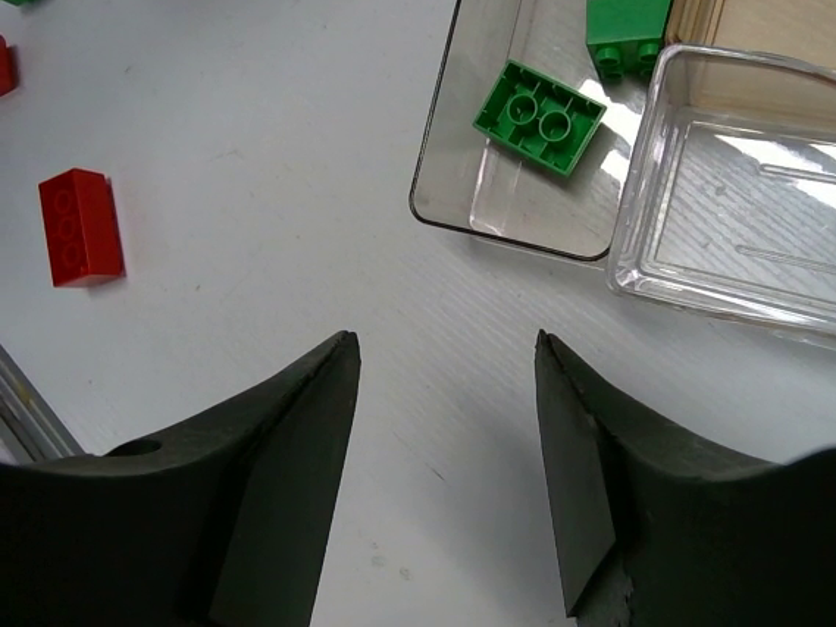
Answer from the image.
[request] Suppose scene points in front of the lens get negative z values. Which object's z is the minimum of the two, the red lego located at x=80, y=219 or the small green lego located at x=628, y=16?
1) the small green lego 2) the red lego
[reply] 2
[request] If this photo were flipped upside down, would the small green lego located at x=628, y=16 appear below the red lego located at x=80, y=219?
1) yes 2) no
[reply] 1
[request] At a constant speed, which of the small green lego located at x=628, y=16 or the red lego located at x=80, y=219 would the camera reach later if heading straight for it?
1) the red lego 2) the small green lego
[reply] 1
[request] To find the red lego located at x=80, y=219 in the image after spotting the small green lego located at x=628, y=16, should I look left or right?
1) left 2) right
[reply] 1
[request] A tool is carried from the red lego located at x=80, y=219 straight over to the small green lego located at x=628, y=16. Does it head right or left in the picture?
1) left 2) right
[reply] 2
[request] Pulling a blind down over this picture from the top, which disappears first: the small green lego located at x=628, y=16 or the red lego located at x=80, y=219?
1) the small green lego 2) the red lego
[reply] 1
